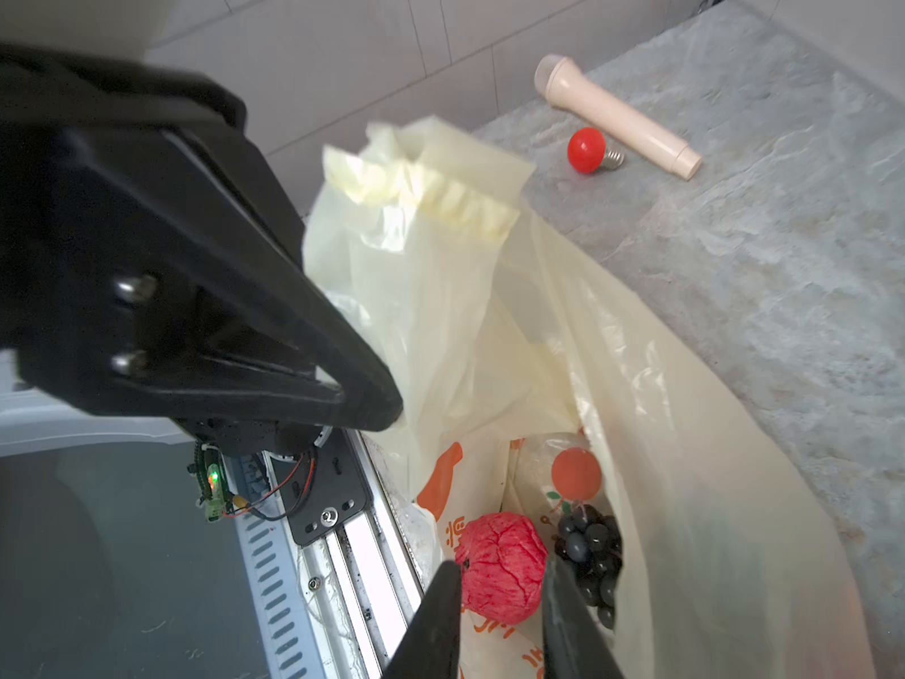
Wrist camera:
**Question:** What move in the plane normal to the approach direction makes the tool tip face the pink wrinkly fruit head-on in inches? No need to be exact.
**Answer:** The in-plane displacement between the gripper axis and the pink wrinkly fruit amounts to 0 inches to the right and 6 inches down.

